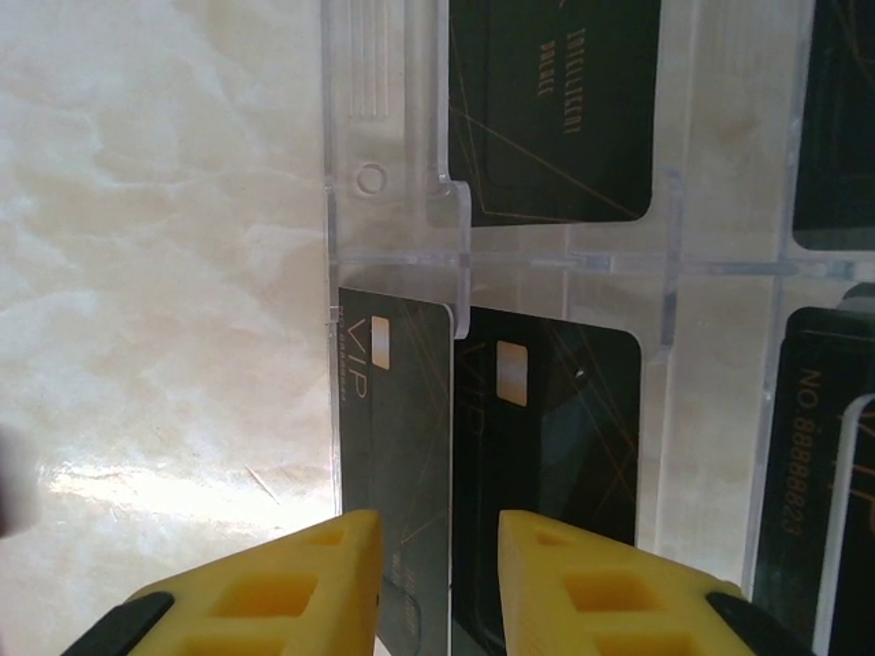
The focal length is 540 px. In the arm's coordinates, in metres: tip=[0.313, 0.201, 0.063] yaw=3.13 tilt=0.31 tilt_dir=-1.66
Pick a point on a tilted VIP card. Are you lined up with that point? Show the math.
Tilted VIP card: pixel (397, 438)
Spot straight below the gripper: (439, 507)
Error right in the image ≈ -0.009 m
Error up in the image ≈ 0.010 m
Image right, in the arm's axes = (cos(yaw), sin(yaw)) = (cos(3.13), sin(3.13)) = (-1.000, 0.012)
Image up, in the arm's axes = (-sin(yaw), cos(yaw)) = (-0.012, -1.000)
Move = error right × image right + error up × image up = -0.009 × (-1.000, 0.012) + 0.010 × (-0.012, -1.000) = (0.009, -0.010) m
Target = tip + move = (0.313, 0.201) + (0.009, -0.010) = (0.322, 0.191) m
Distance to move = √(0.009² + (-0.010)²) = 0.013 m
Lined up (within 0.02 m)? 0.013 < 0.02, so yes
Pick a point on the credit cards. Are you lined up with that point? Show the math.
Credit cards: pixel (561, 451)
Spot straight below the gripper: (439, 507)
Error right in the image ≈ 0.020 m
Error up in the image ≈ 0.015 m
Image right, in the arm's axes = (cos(yaw), sin(yaw)) = (cos(3.13), sin(3.13)) = (-1.000, 0.012)
Image up, in the arm's axes = (-sin(yaw), cos(yaw)) = (-0.012, -1.000)
Move = error right × image right + error up × image up = 0.020 × (-1.000, 0.012) + 0.015 × (-0.012, -1.000) = (-0.020, -0.015) m
Target = tip + move = (0.313, 0.201) + (-0.020, -0.015) = (0.293, 0.186) m
Distance to move = √((-0.020)² + (-0.015)²) = 0.025 m
Lined up (within 0.02 m)? 0.025 ≥ 0.02, so no
